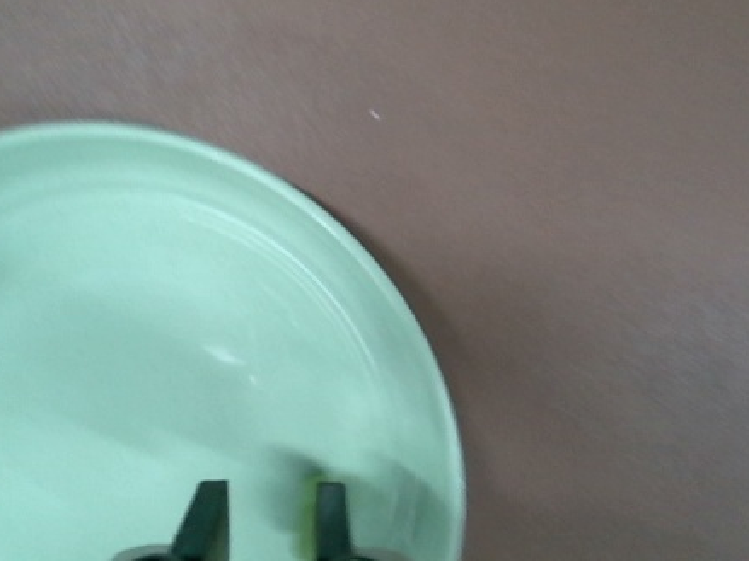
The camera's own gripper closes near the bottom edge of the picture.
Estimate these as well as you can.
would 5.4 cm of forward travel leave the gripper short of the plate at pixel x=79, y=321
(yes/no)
no

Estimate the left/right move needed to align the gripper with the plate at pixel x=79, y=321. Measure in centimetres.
left 5.9 cm

